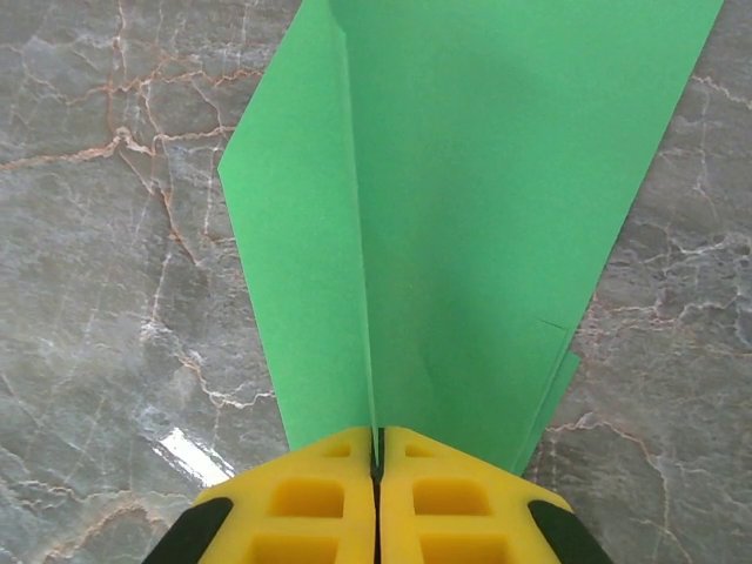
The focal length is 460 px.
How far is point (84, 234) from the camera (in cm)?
12.3
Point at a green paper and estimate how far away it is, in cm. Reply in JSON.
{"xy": [435, 165], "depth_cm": 10.7}
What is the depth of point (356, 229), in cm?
10.9
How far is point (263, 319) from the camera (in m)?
0.110
